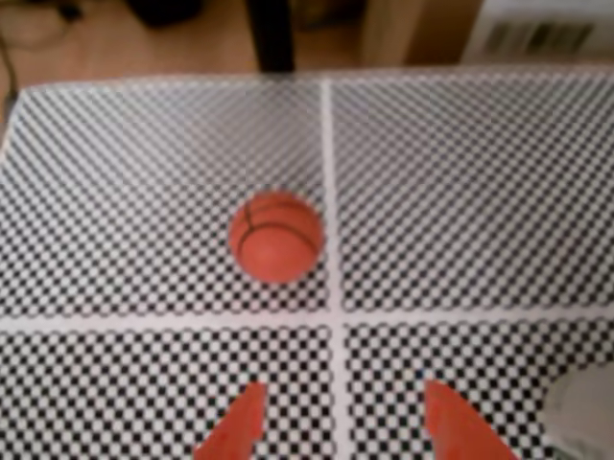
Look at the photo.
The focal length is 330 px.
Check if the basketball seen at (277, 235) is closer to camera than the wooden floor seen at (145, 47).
Yep.

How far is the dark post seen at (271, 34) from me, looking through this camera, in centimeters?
Approximately 26.2 cm.

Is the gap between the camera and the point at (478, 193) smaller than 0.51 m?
Yep.

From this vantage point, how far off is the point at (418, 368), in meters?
It's roughly 0.217 m from the lens.

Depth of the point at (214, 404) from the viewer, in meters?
The camera is 0.214 m from the point at (214, 404).

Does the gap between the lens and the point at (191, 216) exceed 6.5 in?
Yep.

